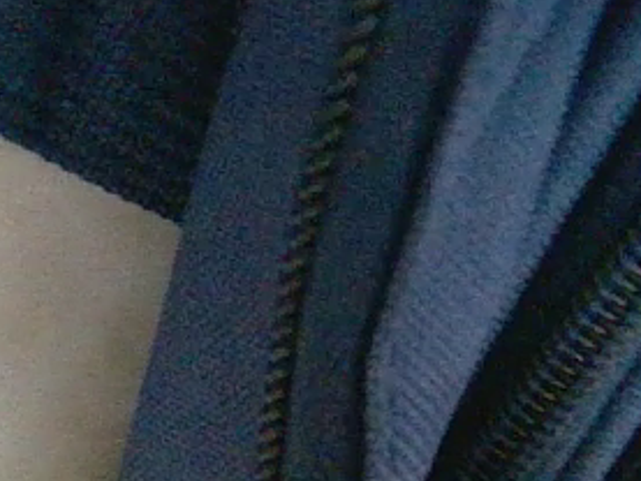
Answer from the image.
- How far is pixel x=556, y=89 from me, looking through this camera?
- 72 millimetres or so.
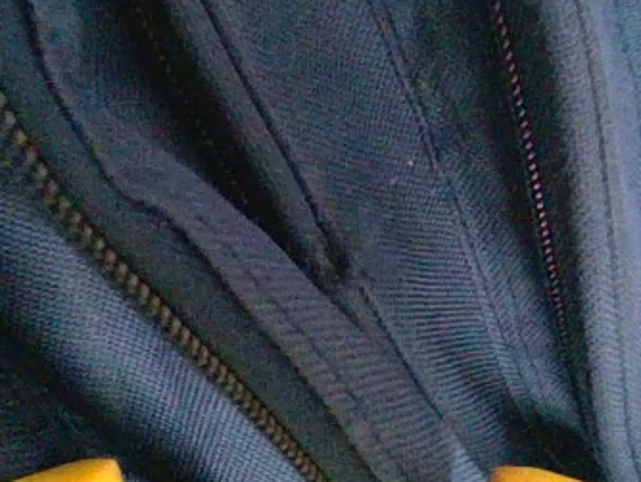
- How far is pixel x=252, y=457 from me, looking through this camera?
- 95 millimetres or so.
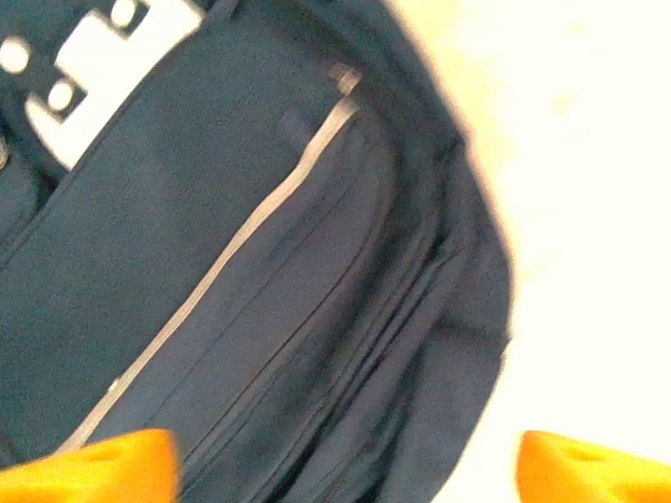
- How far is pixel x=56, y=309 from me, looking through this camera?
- 241 millimetres or so.
